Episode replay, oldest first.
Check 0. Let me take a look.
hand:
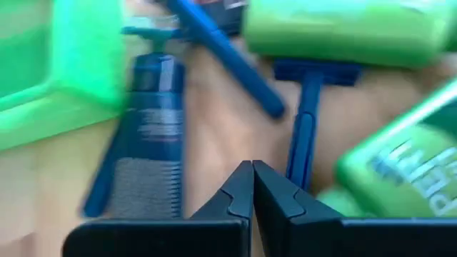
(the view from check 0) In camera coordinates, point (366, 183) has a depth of 7.9 cm.
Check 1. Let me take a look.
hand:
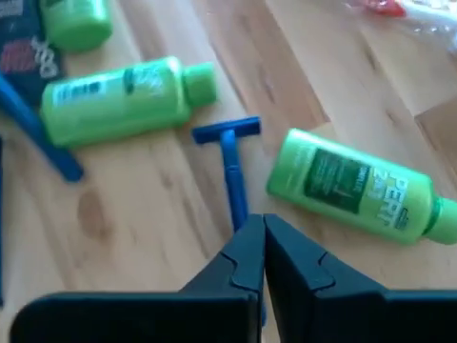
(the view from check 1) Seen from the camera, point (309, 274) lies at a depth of 6.3 cm.
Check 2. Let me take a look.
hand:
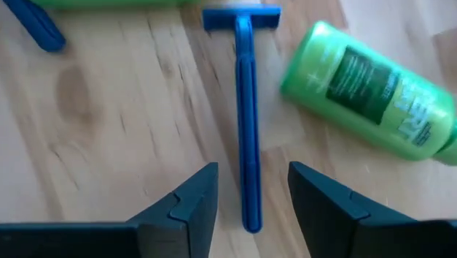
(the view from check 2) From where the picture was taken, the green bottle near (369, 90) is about 10.2 cm away.
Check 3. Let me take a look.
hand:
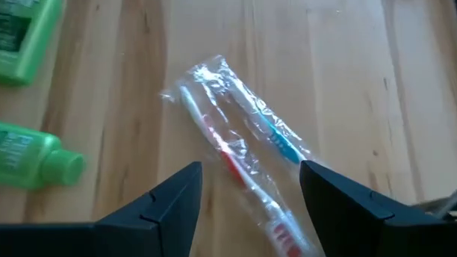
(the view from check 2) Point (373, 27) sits 12.8 cm from the camera.
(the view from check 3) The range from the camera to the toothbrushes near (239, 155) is 19.0 cm.
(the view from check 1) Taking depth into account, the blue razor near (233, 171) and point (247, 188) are 1.5 cm apart.
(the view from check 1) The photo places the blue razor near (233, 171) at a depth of 16.9 cm.
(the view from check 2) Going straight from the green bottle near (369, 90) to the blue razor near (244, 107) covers 5.6 cm.
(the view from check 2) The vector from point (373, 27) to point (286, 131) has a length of 7.7 cm.
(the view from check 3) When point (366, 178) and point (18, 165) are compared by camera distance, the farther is point (366, 178).
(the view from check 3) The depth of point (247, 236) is 18.1 cm.
